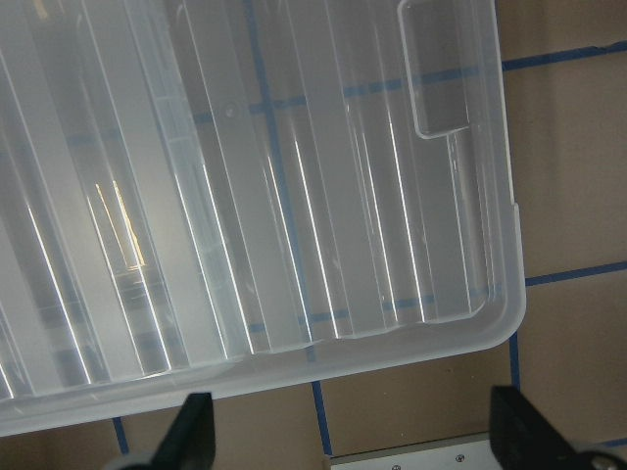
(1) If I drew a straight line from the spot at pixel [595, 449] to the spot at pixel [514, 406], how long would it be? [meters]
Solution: about 0.596 m
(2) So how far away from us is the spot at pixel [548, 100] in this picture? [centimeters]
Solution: about 47.7 cm
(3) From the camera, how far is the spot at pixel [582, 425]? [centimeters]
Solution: about 57.7 cm
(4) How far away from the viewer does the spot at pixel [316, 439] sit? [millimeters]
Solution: about 568 mm
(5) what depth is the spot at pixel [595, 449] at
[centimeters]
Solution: about 58.6 cm
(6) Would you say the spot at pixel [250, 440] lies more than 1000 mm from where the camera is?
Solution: nope
